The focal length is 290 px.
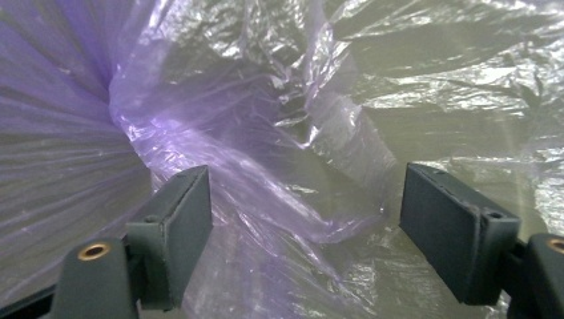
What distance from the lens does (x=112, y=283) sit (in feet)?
0.17

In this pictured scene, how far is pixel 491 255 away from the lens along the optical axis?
67 millimetres

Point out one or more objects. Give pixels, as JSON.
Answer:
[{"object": "bag", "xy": [254, 165]}]

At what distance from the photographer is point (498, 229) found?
0.07m

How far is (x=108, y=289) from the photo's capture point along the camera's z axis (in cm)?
5.1
